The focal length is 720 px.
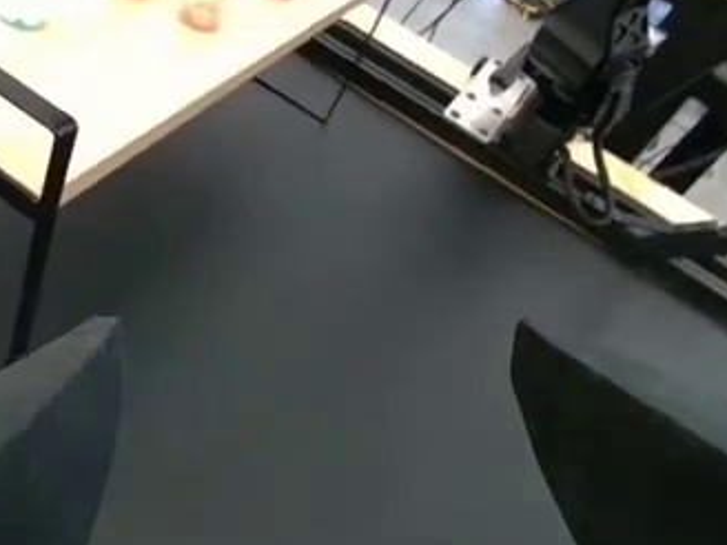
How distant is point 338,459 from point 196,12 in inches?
10.16

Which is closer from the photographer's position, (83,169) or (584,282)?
(83,169)

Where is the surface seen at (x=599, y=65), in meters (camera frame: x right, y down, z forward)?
(0.191, -0.172, 0.620)

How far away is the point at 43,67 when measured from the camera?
0.949 ft

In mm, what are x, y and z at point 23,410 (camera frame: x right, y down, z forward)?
(-35, 14, 70)

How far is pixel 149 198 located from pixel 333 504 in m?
0.24

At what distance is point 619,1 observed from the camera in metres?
0.58

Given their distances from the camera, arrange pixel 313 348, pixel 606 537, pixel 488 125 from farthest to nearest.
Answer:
pixel 488 125, pixel 313 348, pixel 606 537

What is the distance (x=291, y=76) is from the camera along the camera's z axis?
67.0 centimetres

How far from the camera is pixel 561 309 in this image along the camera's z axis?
60.1 centimetres

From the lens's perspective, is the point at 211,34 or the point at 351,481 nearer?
the point at 211,34

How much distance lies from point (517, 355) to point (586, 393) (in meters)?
0.02

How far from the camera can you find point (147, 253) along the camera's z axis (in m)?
0.45

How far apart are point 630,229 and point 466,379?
0.28 meters

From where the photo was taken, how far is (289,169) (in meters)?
0.57

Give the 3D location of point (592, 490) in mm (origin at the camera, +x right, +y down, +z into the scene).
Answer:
(27, 26, 92)

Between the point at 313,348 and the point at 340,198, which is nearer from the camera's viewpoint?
the point at 313,348

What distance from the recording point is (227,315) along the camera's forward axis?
443 millimetres

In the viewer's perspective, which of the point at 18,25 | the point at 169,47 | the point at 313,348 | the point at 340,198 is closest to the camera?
the point at 18,25

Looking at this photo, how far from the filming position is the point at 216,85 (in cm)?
33.7

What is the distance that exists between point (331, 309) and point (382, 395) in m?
0.07

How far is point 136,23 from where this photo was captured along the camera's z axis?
13.53 inches

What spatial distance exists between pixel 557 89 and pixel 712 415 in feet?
2.05
